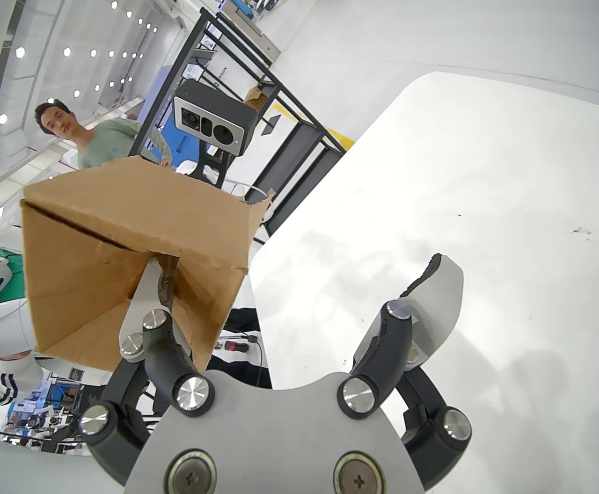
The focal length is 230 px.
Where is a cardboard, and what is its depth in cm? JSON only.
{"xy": [94, 227], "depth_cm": 9.1}
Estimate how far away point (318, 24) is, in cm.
290.2
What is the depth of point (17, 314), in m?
0.35
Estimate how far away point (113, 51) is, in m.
4.18
